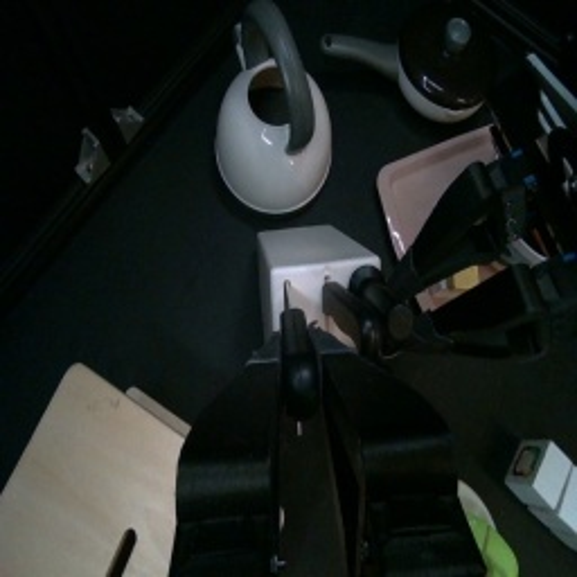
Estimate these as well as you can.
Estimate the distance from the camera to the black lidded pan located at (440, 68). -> 384 mm
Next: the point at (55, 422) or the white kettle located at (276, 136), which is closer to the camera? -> the point at (55, 422)
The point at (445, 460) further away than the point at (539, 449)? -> no
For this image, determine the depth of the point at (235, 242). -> 367 mm
